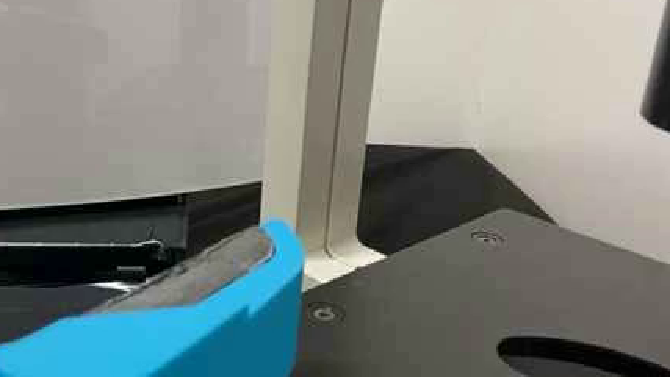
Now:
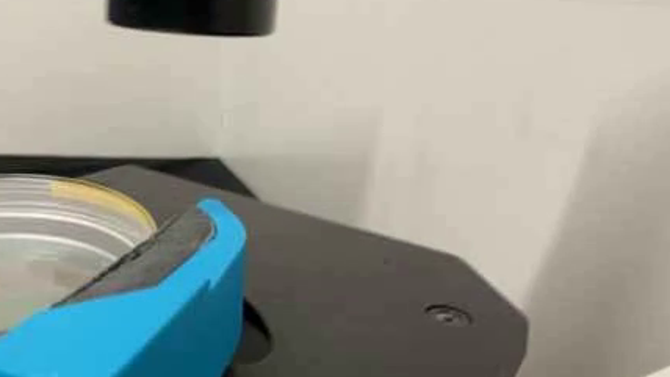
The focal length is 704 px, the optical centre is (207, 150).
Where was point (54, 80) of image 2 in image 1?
hidden
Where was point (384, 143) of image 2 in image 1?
out of view
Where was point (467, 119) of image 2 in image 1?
out of view
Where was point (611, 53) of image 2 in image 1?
out of view
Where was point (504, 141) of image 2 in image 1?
out of view
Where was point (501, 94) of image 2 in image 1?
out of view
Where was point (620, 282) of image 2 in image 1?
out of view
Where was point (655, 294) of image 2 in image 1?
out of view
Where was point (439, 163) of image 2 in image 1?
out of view
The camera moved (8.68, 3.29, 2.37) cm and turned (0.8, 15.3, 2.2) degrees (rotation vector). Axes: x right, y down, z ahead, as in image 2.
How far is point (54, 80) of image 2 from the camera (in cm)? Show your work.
Match in image 1: hidden, so can't triangulate
Estimated depth ≈ 82.8 cm
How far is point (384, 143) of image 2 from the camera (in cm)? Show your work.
Match in image 1: out of view, so can't triangulate
Estimated depth ≈ 53.1 cm
